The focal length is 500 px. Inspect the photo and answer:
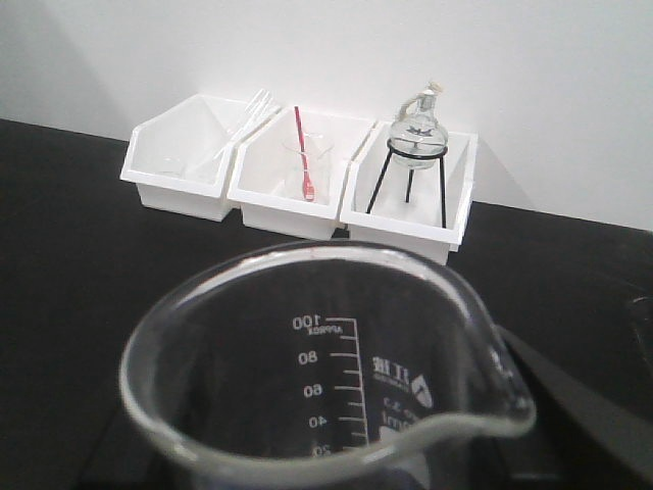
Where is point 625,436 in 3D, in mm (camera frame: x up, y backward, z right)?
(-29, -72, 42)

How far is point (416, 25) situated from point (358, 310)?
0.684 m

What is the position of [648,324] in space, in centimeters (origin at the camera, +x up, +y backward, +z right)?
(-10.9, -58.5, 37.1)

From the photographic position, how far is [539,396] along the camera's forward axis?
0.288 ft

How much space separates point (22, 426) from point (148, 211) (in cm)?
36.8

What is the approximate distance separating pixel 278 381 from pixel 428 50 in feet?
2.283

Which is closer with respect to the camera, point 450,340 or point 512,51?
point 450,340

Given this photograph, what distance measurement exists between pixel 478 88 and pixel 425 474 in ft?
2.410

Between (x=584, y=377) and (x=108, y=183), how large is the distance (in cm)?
71.1

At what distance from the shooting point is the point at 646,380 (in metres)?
0.512

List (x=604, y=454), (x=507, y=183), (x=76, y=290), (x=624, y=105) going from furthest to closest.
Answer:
1. (x=507, y=183)
2. (x=624, y=105)
3. (x=76, y=290)
4. (x=604, y=454)

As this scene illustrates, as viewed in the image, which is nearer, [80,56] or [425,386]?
[425,386]

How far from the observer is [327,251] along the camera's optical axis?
0.122 m

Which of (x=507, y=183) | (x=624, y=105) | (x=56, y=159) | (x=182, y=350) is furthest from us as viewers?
(x=56, y=159)

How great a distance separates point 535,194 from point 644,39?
0.822 ft

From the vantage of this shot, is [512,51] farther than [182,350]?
Yes

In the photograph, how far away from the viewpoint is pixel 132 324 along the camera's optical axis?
0.540 metres

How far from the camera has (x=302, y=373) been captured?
0.126m

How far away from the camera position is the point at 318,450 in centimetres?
13.1

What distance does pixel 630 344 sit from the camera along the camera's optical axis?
556 mm

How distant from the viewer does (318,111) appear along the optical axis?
82.7 centimetres

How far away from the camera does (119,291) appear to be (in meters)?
0.585

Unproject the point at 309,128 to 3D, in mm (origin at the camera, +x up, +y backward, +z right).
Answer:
(167, -830, -26)
